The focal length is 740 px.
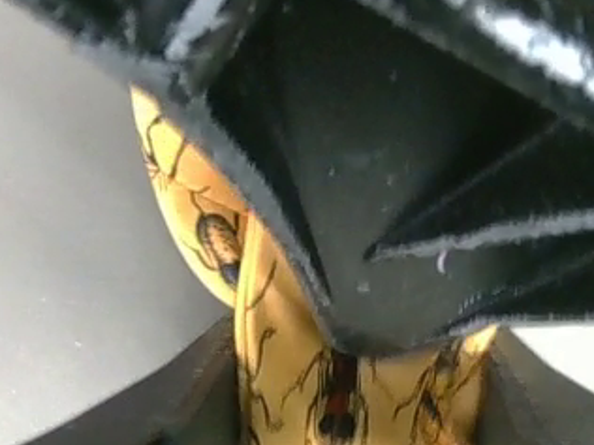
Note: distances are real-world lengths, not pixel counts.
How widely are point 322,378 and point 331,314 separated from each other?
23 mm

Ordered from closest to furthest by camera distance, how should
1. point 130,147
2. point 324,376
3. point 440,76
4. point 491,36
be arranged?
1. point 491,36
2. point 440,76
3. point 324,376
4. point 130,147

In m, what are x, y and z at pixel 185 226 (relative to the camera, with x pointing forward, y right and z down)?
(0.135, -0.020, 0.001)

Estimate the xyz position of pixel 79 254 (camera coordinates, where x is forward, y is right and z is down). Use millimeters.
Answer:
(153, -44, 7)

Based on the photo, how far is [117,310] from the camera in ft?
0.509

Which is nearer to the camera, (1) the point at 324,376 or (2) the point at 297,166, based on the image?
(2) the point at 297,166

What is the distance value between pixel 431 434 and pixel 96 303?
0.074m

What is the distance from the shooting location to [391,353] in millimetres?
114

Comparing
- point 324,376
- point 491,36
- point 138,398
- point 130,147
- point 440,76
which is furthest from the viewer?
point 130,147

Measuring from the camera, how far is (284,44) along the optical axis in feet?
0.216

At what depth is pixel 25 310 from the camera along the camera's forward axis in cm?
15.5

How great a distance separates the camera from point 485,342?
0.401ft

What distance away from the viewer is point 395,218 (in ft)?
0.279

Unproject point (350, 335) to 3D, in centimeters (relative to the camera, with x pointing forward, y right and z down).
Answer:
(11.0, 0.8, 1.7)

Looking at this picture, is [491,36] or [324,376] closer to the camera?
[491,36]

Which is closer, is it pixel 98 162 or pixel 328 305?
pixel 328 305

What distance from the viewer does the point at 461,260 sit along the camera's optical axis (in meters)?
0.092

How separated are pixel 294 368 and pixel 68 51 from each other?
7.6cm

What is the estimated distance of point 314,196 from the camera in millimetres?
84

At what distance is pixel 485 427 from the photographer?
4.71 inches

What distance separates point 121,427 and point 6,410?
8.2 cm

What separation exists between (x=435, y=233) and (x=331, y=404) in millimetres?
54

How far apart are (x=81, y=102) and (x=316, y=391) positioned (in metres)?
0.073
